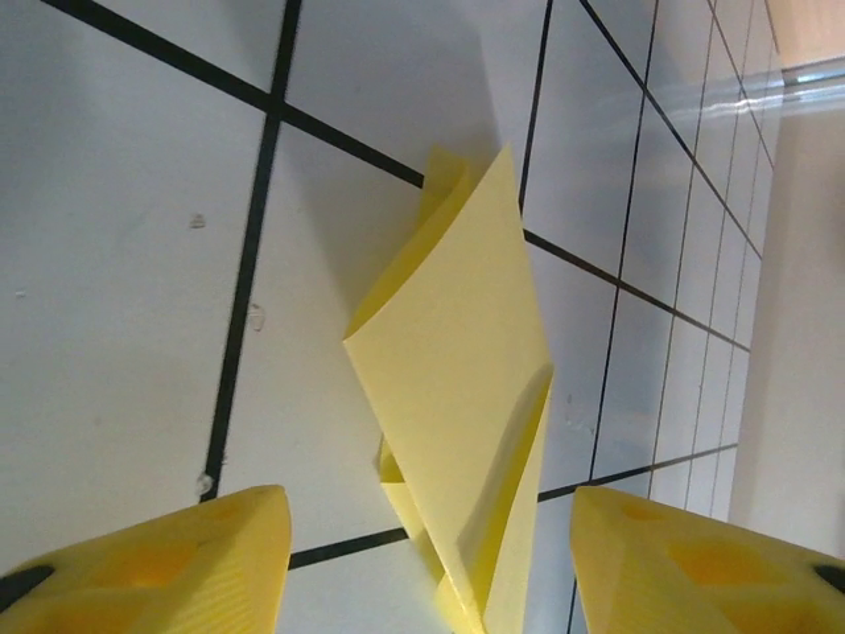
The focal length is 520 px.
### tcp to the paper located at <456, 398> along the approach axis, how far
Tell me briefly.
2 inches in the pointing direction.

